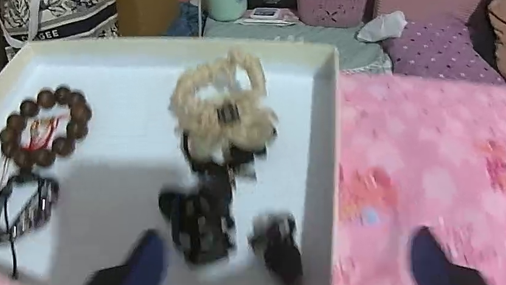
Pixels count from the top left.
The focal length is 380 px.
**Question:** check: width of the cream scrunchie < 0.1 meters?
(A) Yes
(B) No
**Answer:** (A) Yes

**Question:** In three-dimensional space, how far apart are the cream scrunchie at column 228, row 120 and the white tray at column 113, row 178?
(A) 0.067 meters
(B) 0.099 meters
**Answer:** (B) 0.099 meters

